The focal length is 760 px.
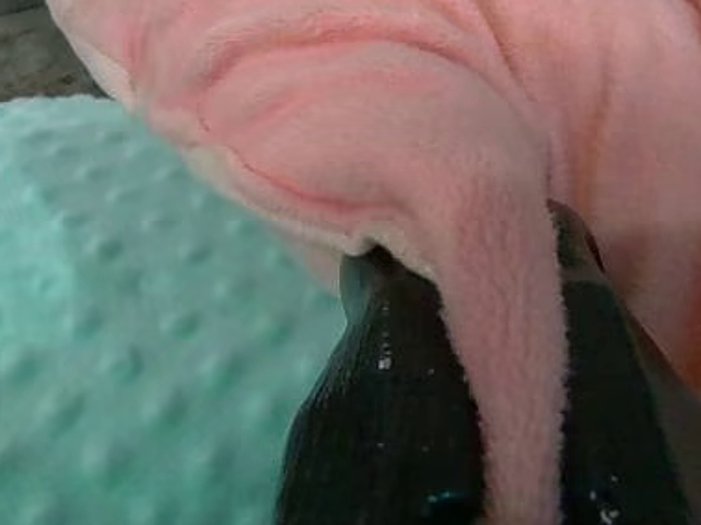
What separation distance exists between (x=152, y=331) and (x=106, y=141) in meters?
0.110

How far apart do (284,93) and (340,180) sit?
2.6 cm

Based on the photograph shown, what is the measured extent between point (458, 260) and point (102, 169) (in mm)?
230

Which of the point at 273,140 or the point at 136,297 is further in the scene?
the point at 136,297

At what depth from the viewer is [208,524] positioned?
0.188 m

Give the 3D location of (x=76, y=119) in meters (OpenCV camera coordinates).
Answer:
(-0.108, -0.057, 0.308)

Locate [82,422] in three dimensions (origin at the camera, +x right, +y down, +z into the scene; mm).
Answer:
(-63, 38, 192)

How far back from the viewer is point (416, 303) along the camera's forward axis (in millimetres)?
66

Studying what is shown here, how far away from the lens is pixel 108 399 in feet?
0.640

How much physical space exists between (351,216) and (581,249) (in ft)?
0.078

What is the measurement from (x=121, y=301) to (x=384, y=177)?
156 millimetres

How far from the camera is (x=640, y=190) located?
0.327 ft

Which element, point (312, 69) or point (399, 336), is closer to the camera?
point (399, 336)

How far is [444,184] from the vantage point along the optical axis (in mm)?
69

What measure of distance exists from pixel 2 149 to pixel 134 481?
15.3cm

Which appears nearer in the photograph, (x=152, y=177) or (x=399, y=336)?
(x=399, y=336)

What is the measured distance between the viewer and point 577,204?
10.0 centimetres

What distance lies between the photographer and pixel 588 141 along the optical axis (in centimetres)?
10.4

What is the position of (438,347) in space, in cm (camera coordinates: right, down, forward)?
(0.7, 0.7, 6.2)

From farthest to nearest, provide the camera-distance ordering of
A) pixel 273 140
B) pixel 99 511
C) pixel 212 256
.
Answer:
pixel 212 256 → pixel 99 511 → pixel 273 140

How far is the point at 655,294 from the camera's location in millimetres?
93

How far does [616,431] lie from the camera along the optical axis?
0.192 ft

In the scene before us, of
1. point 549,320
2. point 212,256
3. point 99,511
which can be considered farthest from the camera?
point 212,256
